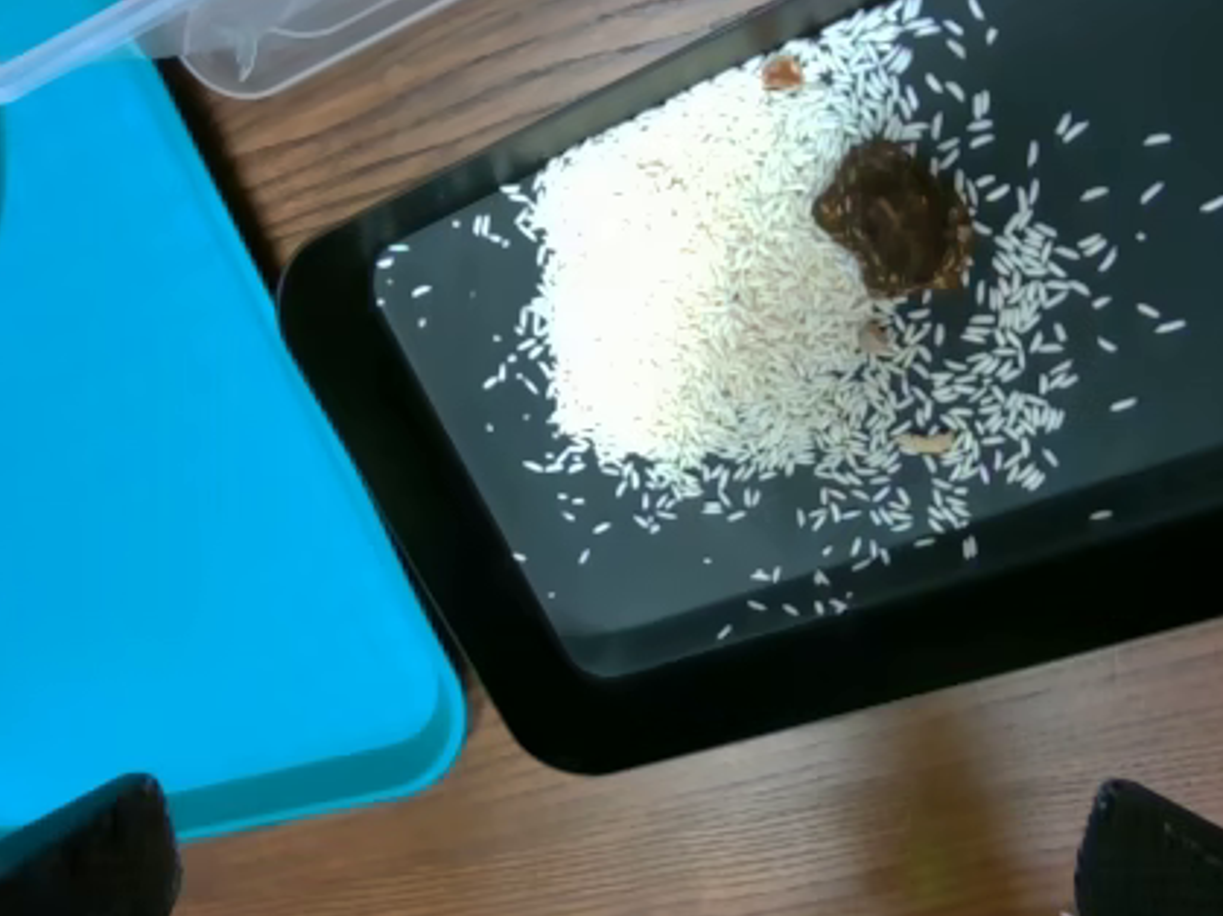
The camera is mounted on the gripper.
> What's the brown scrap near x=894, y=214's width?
About 3.0 cm.
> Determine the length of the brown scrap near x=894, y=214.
About 4.4 cm.
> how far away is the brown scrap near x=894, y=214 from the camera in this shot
About 23.8 cm.
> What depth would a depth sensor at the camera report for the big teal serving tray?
About 35.1 cm.
